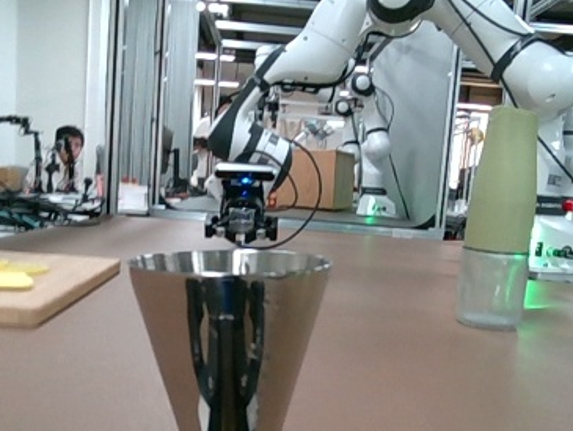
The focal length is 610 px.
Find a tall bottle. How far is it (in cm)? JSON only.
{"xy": [503, 202], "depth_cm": 63.1}
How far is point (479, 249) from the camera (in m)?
0.651
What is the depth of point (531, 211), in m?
0.636
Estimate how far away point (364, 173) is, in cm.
310.9
